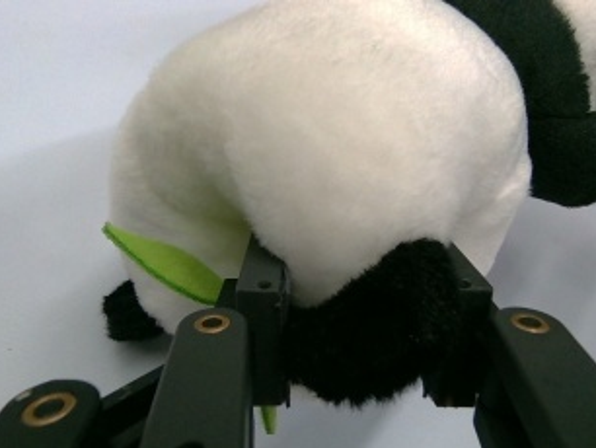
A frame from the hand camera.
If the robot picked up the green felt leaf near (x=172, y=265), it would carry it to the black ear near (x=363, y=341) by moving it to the right in the frame.
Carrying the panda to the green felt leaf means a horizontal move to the left in the frame.
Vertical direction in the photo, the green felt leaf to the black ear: down.
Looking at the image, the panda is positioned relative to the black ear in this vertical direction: up.
